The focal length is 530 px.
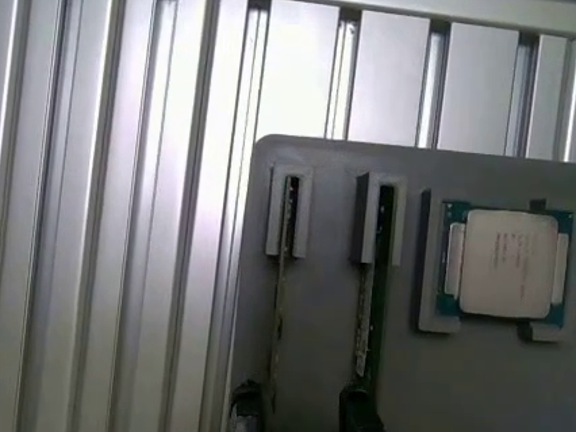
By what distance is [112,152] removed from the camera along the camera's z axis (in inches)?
8.91

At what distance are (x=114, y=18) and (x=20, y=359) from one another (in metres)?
0.152

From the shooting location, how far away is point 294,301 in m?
0.222

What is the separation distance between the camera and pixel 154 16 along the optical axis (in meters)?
0.233

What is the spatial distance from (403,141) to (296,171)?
0.199 feet

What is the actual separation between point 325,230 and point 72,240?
108mm

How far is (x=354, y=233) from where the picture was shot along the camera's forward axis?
21.8 centimetres

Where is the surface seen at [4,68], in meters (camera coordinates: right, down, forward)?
(-0.121, -0.063, 0.223)

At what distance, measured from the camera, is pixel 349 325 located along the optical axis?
0.731 ft

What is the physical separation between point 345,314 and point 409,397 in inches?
1.75

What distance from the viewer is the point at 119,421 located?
222 mm

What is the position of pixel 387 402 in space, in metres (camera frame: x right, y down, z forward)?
(0.042, 0.079, 0.222)

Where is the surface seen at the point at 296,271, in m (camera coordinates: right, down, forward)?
(0.003, 0.023, 0.222)

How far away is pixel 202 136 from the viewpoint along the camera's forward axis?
0.756ft

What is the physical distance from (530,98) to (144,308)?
0.193 m

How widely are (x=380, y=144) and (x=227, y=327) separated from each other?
10.1 centimetres

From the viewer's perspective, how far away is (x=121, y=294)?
224 millimetres

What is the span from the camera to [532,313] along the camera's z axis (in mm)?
216
